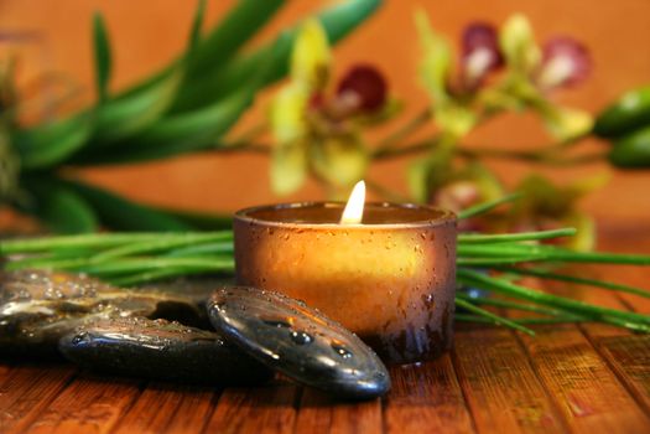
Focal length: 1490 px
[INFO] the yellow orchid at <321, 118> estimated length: 6.6 centimeters
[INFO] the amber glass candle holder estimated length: 6.7 centimeters
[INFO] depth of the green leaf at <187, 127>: 67.8 centimeters
